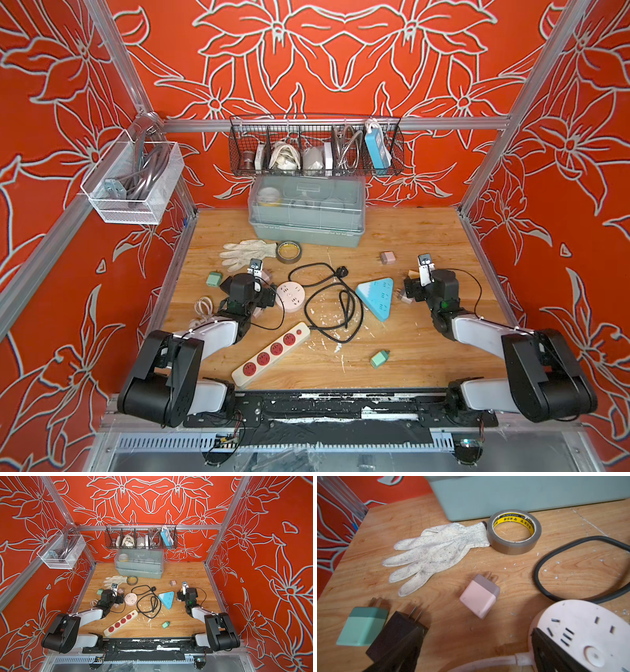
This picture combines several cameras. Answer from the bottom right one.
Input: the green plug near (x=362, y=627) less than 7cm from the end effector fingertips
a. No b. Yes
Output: a
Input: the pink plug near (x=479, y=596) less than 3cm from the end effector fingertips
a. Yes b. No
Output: b
